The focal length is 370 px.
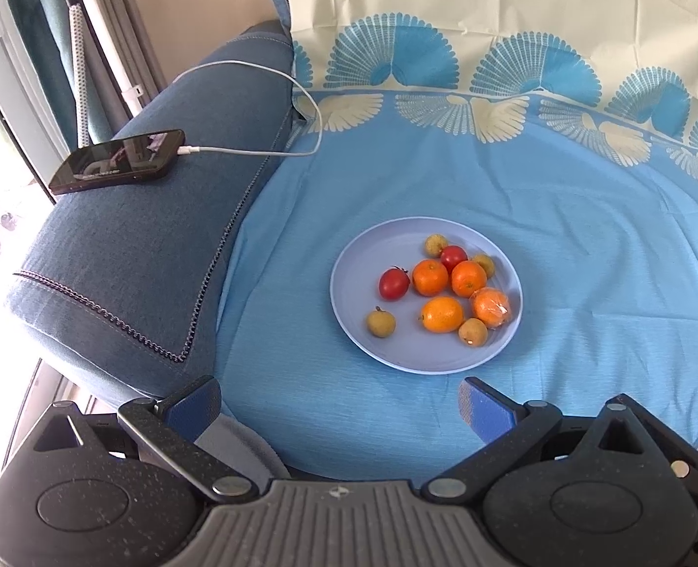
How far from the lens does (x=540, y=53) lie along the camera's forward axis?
53.2 centimetres

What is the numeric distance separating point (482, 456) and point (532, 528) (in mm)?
25

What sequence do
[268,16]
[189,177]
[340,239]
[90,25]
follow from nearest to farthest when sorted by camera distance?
[189,177], [340,239], [90,25], [268,16]

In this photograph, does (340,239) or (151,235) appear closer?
(151,235)

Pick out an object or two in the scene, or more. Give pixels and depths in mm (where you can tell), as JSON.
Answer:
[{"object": "blue patterned cloth", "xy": [572, 238], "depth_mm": 410}, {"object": "sofa armrest", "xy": [146, 257], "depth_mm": 285}, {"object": "white cable", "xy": [254, 152]}]

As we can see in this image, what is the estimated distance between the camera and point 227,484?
5.9 cm

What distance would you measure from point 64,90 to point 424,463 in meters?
1.03

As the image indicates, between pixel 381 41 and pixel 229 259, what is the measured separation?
1.623ft

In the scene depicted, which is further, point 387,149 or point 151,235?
point 387,149

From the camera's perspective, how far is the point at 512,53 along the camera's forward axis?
54.6cm

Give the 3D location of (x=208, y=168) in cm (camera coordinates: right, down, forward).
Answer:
(-15.4, -12.8, 37.1)

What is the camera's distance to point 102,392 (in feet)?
0.98

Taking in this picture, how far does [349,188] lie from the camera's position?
49.6 cm

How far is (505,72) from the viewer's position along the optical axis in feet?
1.88

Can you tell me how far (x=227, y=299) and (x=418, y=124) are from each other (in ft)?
1.41

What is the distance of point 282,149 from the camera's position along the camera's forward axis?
22.50 inches

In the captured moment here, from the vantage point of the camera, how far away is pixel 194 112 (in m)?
0.40

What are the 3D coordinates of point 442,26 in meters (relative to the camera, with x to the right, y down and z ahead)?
(0.175, -0.477, 0.541)
